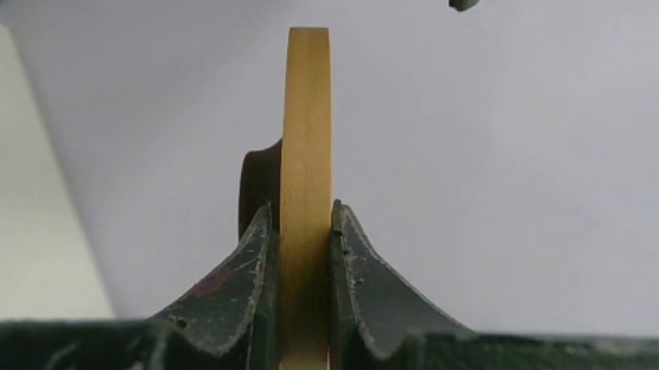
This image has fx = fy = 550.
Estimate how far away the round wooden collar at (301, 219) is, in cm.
12.1
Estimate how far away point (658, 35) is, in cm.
58.9
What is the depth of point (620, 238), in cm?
58.4
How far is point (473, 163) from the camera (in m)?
0.628
